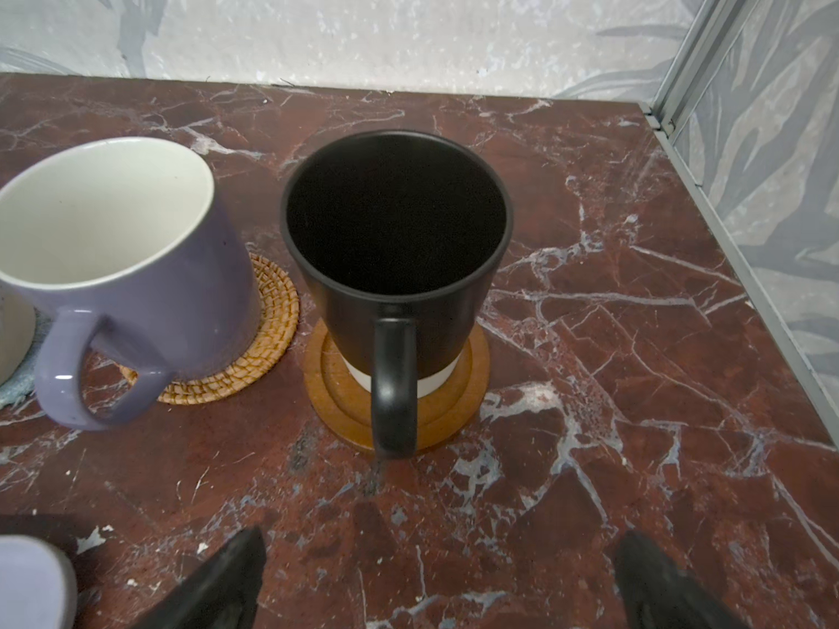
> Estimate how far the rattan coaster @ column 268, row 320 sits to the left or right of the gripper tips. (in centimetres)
left 10.2
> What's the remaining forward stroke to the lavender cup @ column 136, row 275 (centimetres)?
7.6
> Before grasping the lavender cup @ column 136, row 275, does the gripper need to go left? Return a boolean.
True
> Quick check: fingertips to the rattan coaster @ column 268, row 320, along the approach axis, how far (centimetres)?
15.6
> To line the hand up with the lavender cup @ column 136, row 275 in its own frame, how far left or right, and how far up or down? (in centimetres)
left 11.1 and up 4.2
